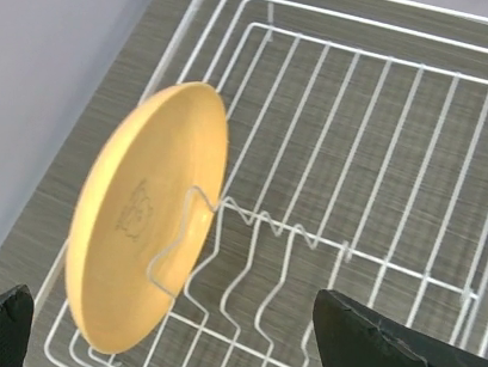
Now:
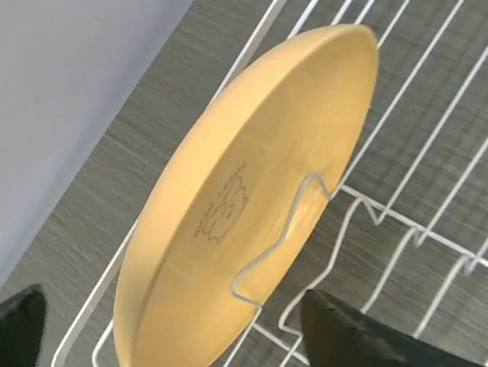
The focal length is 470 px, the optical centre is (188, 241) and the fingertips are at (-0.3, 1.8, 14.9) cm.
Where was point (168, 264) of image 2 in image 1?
[95, 249]
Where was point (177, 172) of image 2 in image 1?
[91, 182]
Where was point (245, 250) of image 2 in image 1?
[157, 250]
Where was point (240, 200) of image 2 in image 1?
[146, 207]
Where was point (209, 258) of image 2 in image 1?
[130, 252]
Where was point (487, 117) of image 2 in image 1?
[311, 147]
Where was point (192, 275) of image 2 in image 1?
[120, 259]
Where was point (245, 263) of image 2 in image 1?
[157, 256]
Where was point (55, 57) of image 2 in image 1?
out of view
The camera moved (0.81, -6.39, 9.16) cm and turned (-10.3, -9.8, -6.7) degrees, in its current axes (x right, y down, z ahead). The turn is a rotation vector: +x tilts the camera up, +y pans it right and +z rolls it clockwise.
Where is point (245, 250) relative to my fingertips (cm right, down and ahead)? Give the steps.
Match in image 1: (157, 250)
Lens distortion: small
Without the rotation = (157, 250) rotated by (10.3, 9.8, 6.7) degrees = (242, 166)
Shift in y = 166 - 250 = -84 px
Pixels from centre = 166 - 241 = -75 px
Depth = (focal length * move down - pixels from centre * move ahead) / shift = (470 * (-6.39) - (-75) * 9.16) / (-84) = (-3003.3 - (-687)) / (-84) = -2316.3 / (-84) = 27.6 cm
Right of the camera = (x - centre x) * depth / focal length = (245 - 188) * 27.6 / 470 = 3.3 cm
Down from the camera = (y - centre y) * depth / focal length = (250 - 241) * 27.6 / 470 = 0.5 cm
Offset = (right, down, depth) - fingertips = (3.3, 0.5, 27.6) - (-0.3, 1.8, 14.9) = (3.6, -1.3, 12.7) cm
Would closing now pinch that exact spot? no
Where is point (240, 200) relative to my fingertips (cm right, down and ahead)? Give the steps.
Match in image 1: (146, 207)
Lens distortion: small
Without the rotation = (146, 207) rotated by (10.3, 9.8, 6.7) degrees = (236, 120)
Shift in y = 120 - 200 = -80 px
Pixels from centre = 120 - 241 = -121 px
Depth = (focal length * move down - pixels from centre * move ahead) / shift = (470 * (-6.39) - (-121) * 9.16) / (-80) = (-3003.3 - (-1108.36)) / (-80) = -1894.94 / (-80) = 23.7 cm
Right of the camera = (x - centre x) * depth / focal length = (240 - 188) * 23.7 / 470 = 2.6 cm
Down from the camera = (y - centre y) * depth / focal length = (200 - 241) * 23.7 / 470 = -2.1 cm
Offset = (right, down, depth) - fingertips = (2.6, -2.1, 23.7) - (-0.3, 1.8, 14.9) = (2.9, -3.9, 8.8) cm
Would closing now pinch that exact spot? no
